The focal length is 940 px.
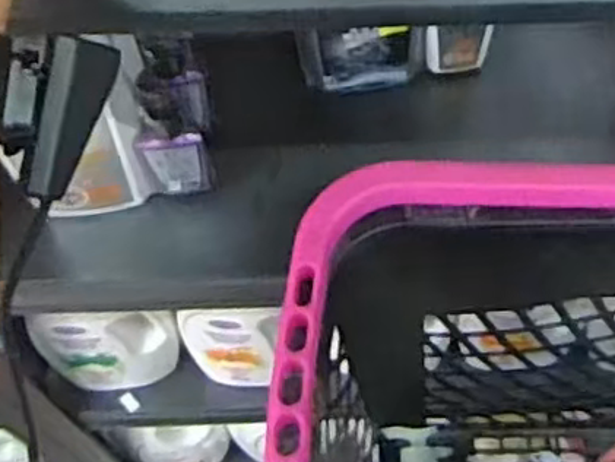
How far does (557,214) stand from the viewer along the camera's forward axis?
0.635m

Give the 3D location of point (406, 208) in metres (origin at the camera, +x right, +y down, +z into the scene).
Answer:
(0.070, -0.016, 0.638)

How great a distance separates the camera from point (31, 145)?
0.397 metres

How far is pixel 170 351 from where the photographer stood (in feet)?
3.267

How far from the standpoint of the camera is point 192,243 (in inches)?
30.31

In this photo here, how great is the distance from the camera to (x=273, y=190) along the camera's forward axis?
0.750 meters

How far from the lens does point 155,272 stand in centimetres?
79.1

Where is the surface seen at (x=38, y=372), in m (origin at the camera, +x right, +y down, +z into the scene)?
(-0.284, 0.150, 1.048)

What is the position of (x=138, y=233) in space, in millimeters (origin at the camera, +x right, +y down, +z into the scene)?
(-131, 1, 758)

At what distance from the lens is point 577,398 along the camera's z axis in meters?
0.913

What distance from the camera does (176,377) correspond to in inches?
40.90

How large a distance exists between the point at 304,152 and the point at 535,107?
0.193m

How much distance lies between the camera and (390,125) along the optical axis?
2.611ft
